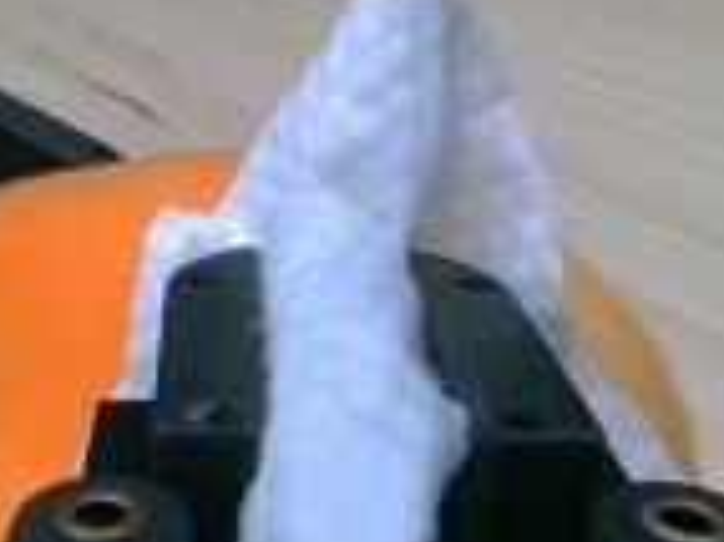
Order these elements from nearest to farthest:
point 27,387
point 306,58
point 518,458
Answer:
1. point 518,458
2. point 27,387
3. point 306,58

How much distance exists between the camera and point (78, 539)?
2.55 inches

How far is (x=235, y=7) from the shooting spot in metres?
0.42

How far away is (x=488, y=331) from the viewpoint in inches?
3.51

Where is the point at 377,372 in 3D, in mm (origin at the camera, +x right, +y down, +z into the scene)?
(1, 8, 83)

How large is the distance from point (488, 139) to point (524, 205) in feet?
0.04

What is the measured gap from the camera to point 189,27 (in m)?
0.41

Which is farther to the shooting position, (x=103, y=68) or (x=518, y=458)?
(x=103, y=68)

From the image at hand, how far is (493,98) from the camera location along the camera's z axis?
124 mm

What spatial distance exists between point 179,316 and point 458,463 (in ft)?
0.08

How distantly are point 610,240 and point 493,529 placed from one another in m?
0.22

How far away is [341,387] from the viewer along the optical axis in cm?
8.1

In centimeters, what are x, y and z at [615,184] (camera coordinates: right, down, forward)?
(6.6, -2.3, 30.6)

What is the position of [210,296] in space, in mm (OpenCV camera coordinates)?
(-13, 2, 92)

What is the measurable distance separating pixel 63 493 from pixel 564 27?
13.25 inches

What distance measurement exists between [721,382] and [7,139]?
6.16 inches

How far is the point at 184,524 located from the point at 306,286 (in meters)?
0.03

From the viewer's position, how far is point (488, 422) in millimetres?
76

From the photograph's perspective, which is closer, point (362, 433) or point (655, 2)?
point (362, 433)

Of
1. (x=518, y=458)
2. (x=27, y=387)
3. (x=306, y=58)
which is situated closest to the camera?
(x=518, y=458)

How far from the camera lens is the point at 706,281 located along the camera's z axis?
0.27 meters

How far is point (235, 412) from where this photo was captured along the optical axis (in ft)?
0.25
